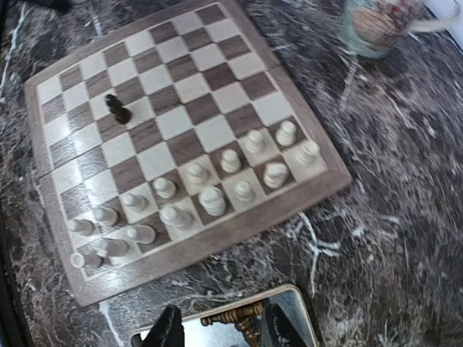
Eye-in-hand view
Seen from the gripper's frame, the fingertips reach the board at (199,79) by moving 0.9in left, 2.0in up and 9.3in forward.
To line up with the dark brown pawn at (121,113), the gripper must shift left.
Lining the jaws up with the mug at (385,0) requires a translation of 6.4in right and 5.8in up.
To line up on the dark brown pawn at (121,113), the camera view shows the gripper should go up.
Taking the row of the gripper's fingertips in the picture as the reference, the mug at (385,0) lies above it.
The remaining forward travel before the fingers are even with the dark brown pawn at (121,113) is 8.0in.
